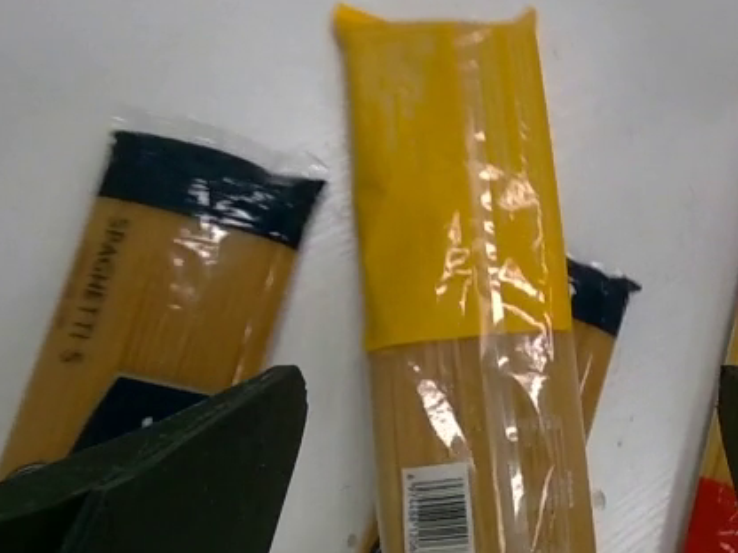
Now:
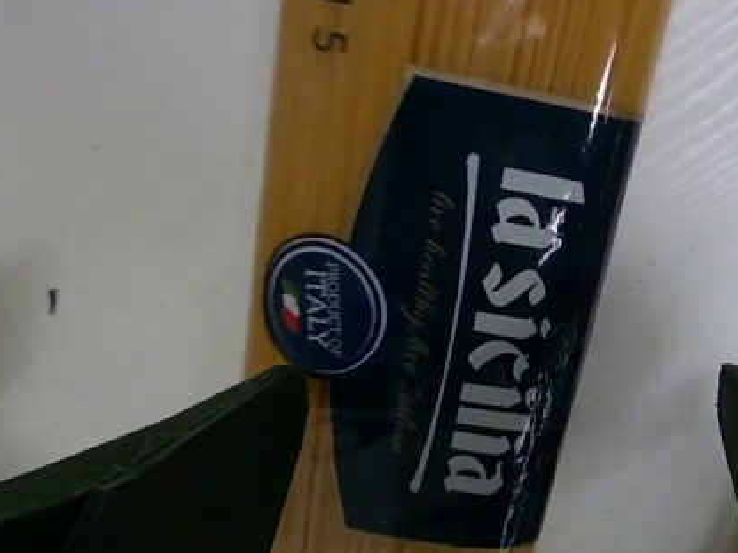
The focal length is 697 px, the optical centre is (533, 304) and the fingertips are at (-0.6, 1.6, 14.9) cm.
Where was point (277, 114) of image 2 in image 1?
[27, 395]
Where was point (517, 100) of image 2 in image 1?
[177, 390]
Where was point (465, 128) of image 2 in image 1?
[145, 404]
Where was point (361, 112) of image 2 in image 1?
[83, 395]
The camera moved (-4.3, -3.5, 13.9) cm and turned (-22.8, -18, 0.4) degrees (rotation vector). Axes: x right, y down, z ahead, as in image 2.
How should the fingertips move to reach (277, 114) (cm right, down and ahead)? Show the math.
In image 1: (27, 395)
Lens distortion: small, but the parallax is too slight for a reliable depth
Depth ~ 14.3 cm
Right of the camera = (x - centre x) * depth / focal length = (277 - 533) * 14.3 / 697 = -5.3 cm
Down from the camera = (y - centre y) * depth / focal length = (114 - 304) * 14.3 / 697 = -3.9 cm
Offset = (right, down, depth) - fingertips = (-5.3, -3.9, 14.3) - (-0.6, 1.6, 14.9) = (-4.7, -5.5, -0.6) cm
If I closed now, would that point be between the fingertips? no
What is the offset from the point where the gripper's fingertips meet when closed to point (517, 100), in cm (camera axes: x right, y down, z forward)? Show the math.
In image 1: (177, 390)
Lens distortion: small
Without the rotation = (177, 390) rotated by (22.8, 18, -0.4) degrees = (418, 112)
Disparity in x = 418 - 517 = -99 px
Pixels from centre = 418 - 533 = -115 px
Depth = (focal length * move right - pixels from centre * move ahead) / disparity = (697 * (-4.3) - (-115) * 13.9) / (-99) = (-2997.1 - (-1598.5)) / (-99) = -1398.6 / (-99) = 14.1 cm
Right of the camera = (x - centre x) * depth / focal length = (517 - 533) * 14.1 / 697 = -0.3 cm
Down from the camera = (y - centre y) * depth / focal length = (100 - 304) * 14.1 / 697 = -4.1 cm
Offset = (right, down, depth) - fingertips = (-0.3, -4.1, 14.1) - (-0.6, 1.6, 14.9) = (0.3, -5.7, -0.8) cm
If I closed now, would that point be between the fingertips? no
